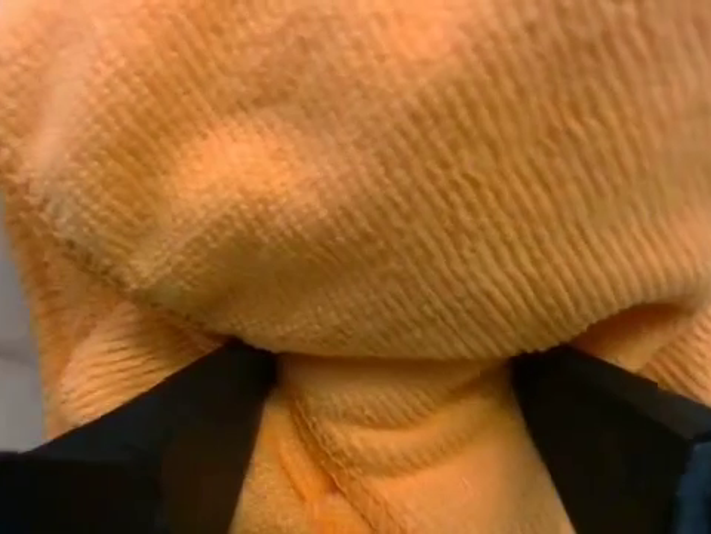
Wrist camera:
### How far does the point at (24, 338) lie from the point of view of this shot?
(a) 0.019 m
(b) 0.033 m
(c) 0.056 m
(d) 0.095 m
(d) 0.095 m

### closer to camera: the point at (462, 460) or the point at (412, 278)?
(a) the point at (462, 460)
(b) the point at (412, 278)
(b) the point at (412, 278)

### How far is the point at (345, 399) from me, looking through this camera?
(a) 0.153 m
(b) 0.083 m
(b) 0.083 m

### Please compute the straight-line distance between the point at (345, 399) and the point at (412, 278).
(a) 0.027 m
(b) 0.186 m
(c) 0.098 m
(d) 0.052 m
(a) 0.027 m

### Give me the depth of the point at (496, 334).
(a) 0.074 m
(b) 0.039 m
(a) 0.074 m

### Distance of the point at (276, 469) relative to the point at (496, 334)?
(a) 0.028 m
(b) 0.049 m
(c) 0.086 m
(b) 0.049 m

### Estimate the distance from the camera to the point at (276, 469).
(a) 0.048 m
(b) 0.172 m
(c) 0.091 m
(c) 0.091 m

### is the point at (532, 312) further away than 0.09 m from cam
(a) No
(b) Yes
(a) No

